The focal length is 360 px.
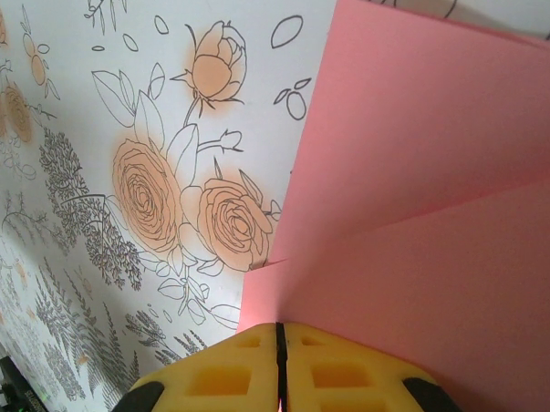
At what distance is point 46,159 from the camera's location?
0.167 metres

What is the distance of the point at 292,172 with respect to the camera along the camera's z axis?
0.253 ft

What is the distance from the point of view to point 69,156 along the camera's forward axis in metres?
0.148

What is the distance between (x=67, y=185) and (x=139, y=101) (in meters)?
0.078

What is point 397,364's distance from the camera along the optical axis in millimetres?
68

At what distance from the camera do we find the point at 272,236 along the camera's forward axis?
8.7 cm

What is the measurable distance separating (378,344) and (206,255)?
2.17 inches

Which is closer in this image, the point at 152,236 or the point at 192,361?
the point at 192,361

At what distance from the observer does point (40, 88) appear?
0.483 ft

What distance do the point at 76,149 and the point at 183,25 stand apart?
84mm

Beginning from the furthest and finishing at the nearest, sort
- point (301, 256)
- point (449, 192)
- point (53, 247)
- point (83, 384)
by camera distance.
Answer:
point (83, 384), point (53, 247), point (301, 256), point (449, 192)

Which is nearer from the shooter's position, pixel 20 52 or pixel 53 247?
pixel 20 52

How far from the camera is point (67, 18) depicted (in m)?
0.118

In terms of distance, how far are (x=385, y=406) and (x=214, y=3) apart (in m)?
0.085

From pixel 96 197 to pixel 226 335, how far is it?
79 millimetres

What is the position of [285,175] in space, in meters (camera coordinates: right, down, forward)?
(0.002, -0.007, 0.079)

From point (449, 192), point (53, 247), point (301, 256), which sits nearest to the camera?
point (449, 192)

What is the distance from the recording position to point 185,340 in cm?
13.1

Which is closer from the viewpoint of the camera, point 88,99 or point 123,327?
point 88,99

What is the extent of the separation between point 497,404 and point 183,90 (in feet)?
0.309

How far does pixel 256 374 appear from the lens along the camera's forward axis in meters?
0.066

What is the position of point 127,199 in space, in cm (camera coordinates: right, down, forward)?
(-5.3, -0.2, 12.8)

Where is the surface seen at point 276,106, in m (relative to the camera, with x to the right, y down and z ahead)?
(0.000, -0.021, 0.075)
